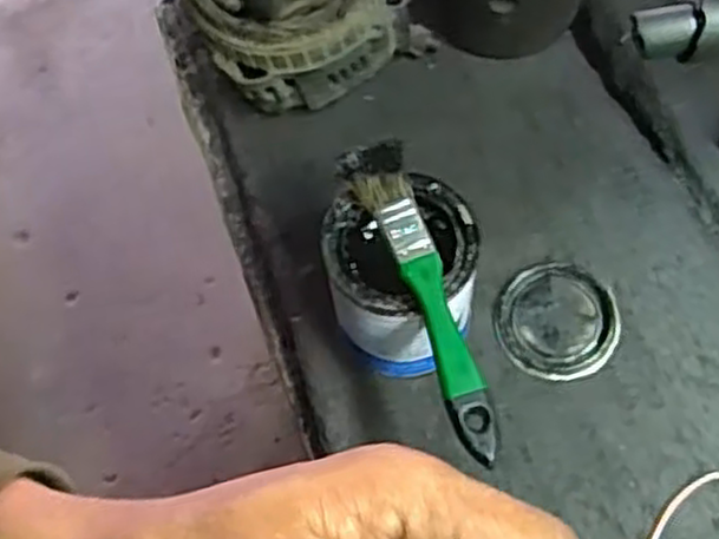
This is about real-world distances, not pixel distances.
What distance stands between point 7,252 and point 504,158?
1.251 m

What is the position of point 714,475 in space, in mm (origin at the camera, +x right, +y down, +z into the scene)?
(199, 114, 506)

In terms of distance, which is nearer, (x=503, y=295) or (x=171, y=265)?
(x=503, y=295)

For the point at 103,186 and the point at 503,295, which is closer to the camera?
the point at 503,295

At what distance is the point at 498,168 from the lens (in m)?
0.618

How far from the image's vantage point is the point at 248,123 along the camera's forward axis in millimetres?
657

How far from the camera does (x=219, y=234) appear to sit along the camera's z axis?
1.573 m

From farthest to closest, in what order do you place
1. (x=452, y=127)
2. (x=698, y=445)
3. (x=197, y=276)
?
1. (x=197, y=276)
2. (x=452, y=127)
3. (x=698, y=445)

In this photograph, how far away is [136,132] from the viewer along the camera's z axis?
1.683 metres

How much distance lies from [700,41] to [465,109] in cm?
30.2

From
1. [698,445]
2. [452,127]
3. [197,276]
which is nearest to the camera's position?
[698,445]

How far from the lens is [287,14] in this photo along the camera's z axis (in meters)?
0.544

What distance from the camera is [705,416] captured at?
526 millimetres

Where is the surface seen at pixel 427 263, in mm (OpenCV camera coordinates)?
(36, -4, 464)

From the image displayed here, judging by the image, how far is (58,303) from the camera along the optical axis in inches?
63.63

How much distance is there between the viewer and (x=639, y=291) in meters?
0.560

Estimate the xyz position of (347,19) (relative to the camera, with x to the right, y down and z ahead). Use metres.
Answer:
(-0.007, -0.159, 0.558)

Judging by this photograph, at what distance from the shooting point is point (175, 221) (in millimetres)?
1595

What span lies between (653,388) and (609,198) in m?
0.129

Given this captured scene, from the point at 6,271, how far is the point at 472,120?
1.227m

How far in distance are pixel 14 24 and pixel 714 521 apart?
1.747 m

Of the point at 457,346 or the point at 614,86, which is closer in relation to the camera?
the point at 457,346

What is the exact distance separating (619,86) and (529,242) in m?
0.150
